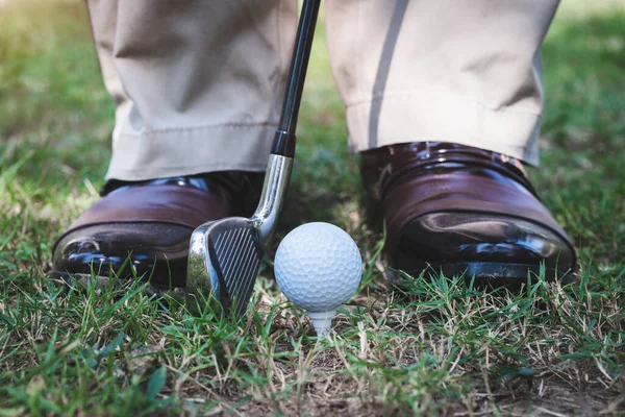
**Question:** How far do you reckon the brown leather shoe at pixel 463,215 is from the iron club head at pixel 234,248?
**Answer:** 12.4 cm

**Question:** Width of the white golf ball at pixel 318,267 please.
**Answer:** 4.3 cm

